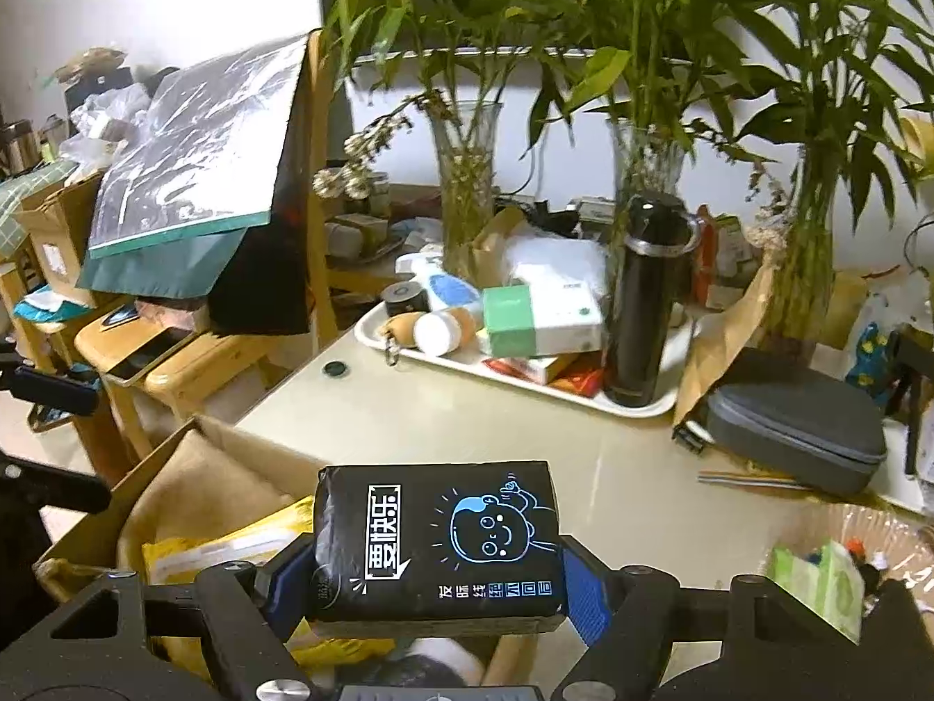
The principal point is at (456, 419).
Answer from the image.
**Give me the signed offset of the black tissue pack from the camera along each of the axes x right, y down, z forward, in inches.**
(0.0, 1.2, 5.0)

